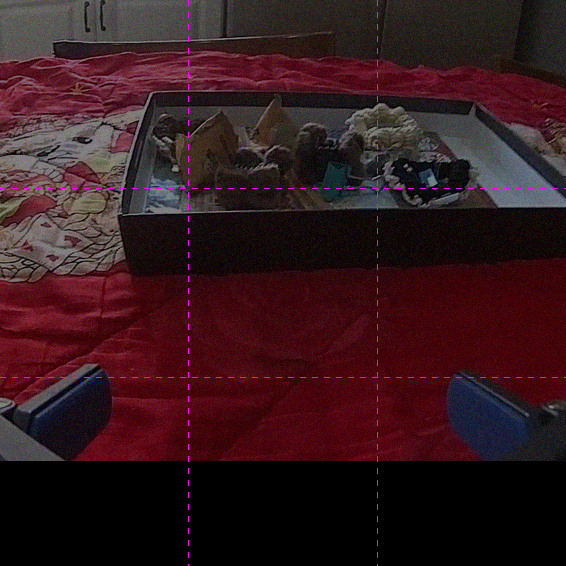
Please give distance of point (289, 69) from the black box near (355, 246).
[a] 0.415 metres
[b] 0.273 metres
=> a
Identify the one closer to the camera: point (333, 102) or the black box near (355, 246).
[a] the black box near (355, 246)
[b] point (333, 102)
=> a
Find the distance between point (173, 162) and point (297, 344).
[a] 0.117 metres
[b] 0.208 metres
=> b
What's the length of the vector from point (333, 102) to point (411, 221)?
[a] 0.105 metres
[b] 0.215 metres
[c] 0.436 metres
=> b
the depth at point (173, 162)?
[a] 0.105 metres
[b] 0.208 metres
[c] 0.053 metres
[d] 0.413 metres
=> d
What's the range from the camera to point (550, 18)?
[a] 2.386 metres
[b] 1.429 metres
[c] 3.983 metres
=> b
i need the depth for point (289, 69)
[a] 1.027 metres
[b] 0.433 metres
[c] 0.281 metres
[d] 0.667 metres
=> d
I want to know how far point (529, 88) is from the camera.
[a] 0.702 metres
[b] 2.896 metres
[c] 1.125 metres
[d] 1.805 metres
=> a
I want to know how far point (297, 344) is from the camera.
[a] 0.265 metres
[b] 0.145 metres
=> a
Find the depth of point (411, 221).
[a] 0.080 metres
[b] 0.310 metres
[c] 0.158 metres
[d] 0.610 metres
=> b
